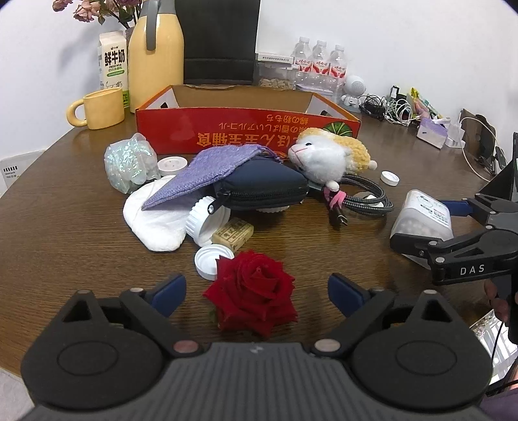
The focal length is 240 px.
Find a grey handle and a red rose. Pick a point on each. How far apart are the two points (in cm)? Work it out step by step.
Grey handle: at (152, 21), depth ≈ 33.5 cm
Red rose: at (251, 291), depth ≈ 13.3 cm
Gap in the image plane ≈ 48.8 cm
Depth gap = 33.5 - 13.3 = 20.2 cm
Distance = √(gap in the image plane² + depth gap²) = √(48.8² + 20.2²) = 52.8 cm
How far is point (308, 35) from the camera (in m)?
0.622
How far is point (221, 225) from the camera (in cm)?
20.0
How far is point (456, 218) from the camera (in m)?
0.278
